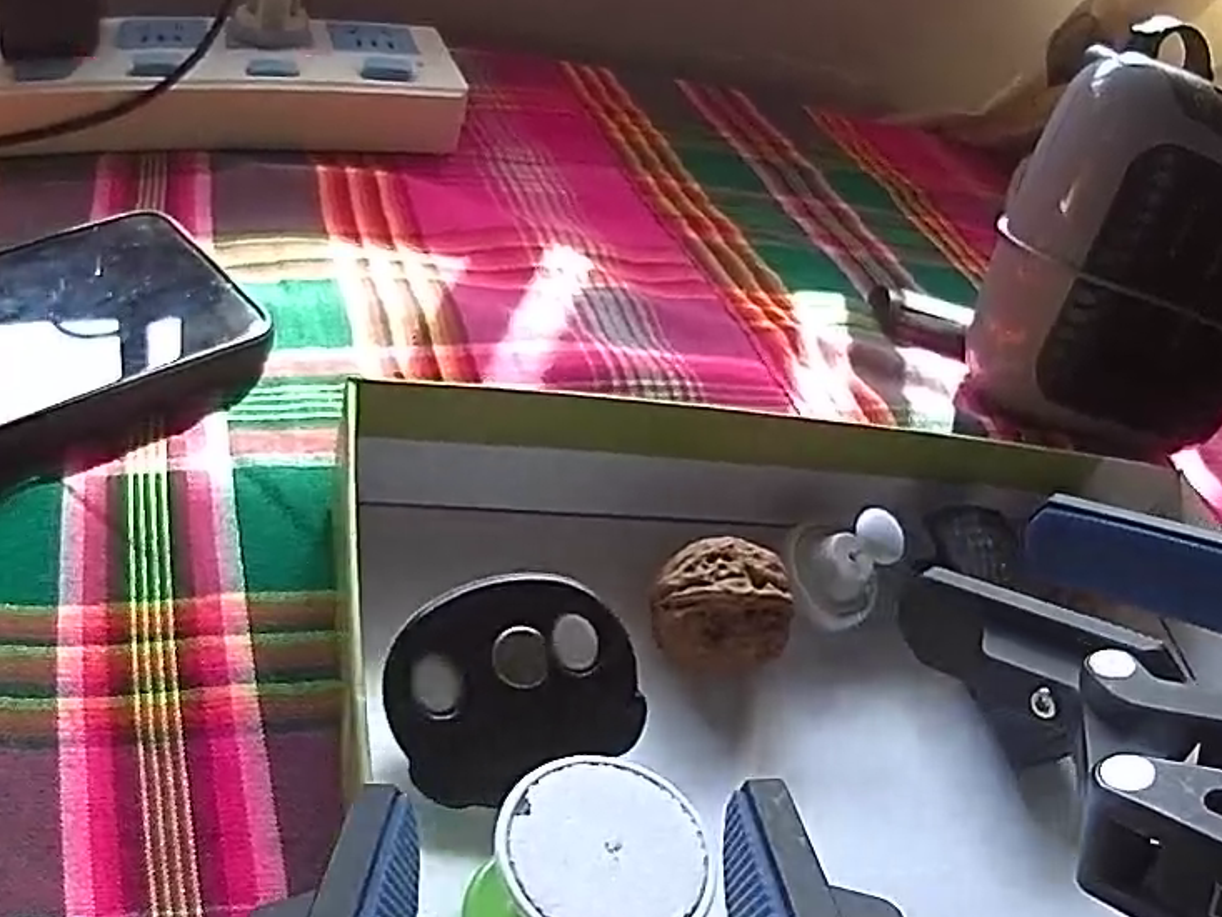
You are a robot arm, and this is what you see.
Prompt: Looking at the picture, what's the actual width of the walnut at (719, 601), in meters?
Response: 0.03 m

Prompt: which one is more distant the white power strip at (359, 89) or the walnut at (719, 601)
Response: The white power strip

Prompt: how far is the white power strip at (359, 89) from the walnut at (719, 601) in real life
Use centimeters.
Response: 23 cm

